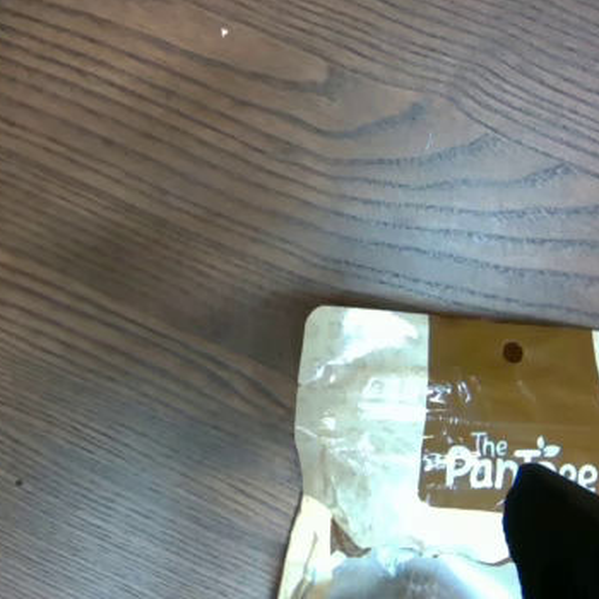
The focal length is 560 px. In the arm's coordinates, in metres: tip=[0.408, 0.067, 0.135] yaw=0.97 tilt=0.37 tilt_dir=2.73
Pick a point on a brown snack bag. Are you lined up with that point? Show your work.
Brown snack bag: pixel (445, 401)
Spot straight below the gripper: (258, 340)
Offset right in the image: about 0.066 m
Offset up in the image: about -0.011 m
Image right, in the arm's axes = (cos(yaw), sin(yaw)) = (cos(0.97), sin(0.97)) = (0.565, 0.825)
Image up, in the arm's axes = (-sin(yaw), cos(yaw)) = (-0.825, 0.565)
Move = offset right * image right + offset up * image up = 0.066 * (0.565, 0.825) + (-0.011) * (-0.825, 0.565) = (0.046, 0.048) m
New position = tip + move = (0.408, 0.067) + (0.046, 0.048) = (0.454, 0.115) m
Length of the move = sqrt(0.046^2 + 0.048^2) = 0.066 m
Lined up (within 0.02 m)? 0.066 >= 0.02, so no
